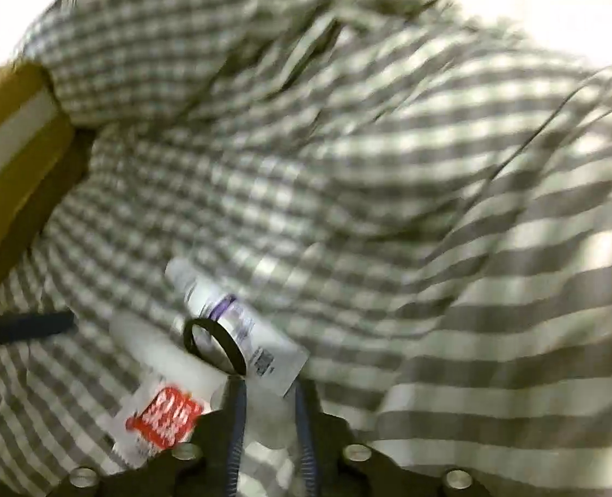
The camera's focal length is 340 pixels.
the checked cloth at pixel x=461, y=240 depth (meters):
0.160
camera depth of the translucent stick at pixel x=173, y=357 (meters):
0.158
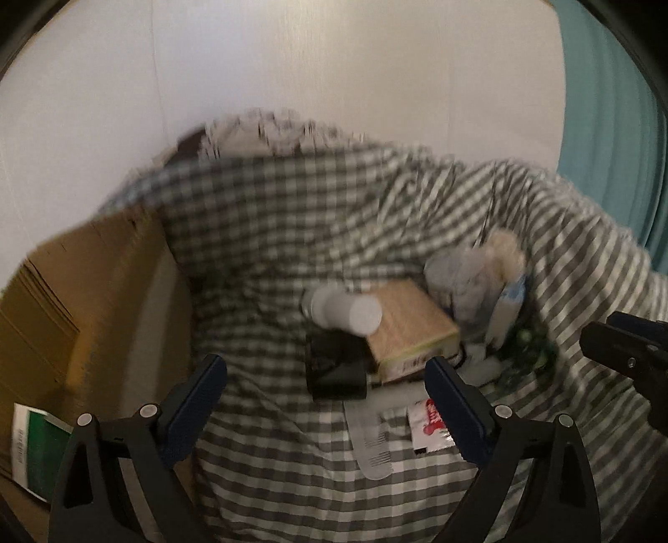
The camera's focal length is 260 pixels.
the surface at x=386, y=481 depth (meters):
0.138
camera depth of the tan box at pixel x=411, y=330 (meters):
0.194
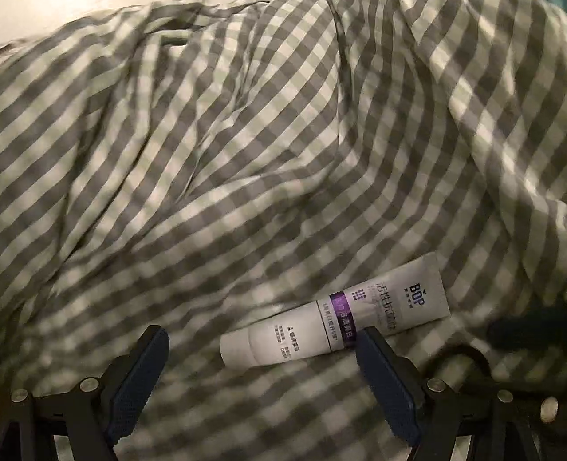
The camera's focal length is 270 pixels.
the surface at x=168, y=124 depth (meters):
0.163
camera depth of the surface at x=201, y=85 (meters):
0.173
